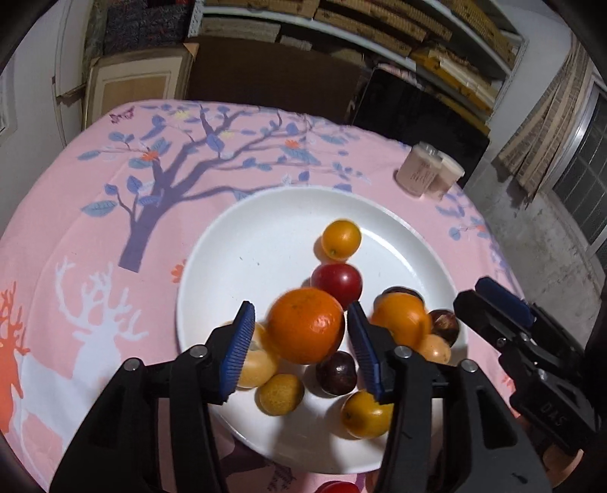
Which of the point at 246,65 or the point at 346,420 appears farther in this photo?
the point at 246,65

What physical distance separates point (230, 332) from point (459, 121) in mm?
1588

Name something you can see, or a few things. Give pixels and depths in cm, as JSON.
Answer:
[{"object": "orange", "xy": [305, 324], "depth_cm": 10.7}]

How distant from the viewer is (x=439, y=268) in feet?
0.74

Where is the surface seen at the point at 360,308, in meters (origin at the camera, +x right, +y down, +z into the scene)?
(0.029, 0.028, 0.108)

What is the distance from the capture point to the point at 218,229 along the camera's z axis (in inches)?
6.91

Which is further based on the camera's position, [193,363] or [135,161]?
[135,161]

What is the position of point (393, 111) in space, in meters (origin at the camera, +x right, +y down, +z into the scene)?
(0.486, -0.721, 0.991)

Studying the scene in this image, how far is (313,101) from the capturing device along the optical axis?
101.0 centimetres

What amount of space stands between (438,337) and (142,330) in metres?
0.23

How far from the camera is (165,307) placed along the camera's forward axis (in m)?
0.15

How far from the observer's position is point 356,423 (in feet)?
0.36

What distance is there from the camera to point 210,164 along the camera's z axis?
268 millimetres

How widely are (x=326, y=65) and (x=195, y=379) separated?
125.7cm

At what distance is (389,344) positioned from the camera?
0.08 m

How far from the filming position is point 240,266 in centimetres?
18.7

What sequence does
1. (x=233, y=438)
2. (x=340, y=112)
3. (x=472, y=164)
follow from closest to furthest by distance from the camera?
1. (x=233, y=438)
2. (x=340, y=112)
3. (x=472, y=164)

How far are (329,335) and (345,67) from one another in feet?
4.08
